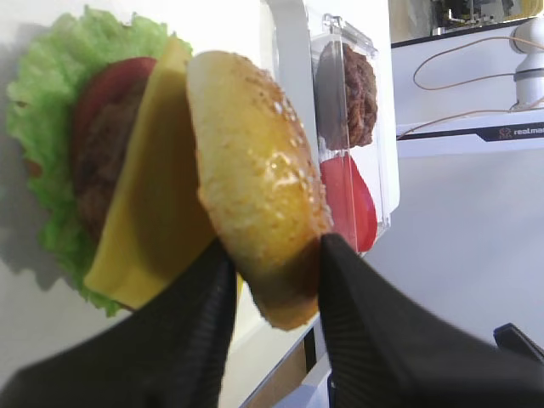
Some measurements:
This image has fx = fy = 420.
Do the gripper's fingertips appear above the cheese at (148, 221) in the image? No.
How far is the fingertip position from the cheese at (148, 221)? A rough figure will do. 4 centimeters from the fingertips.
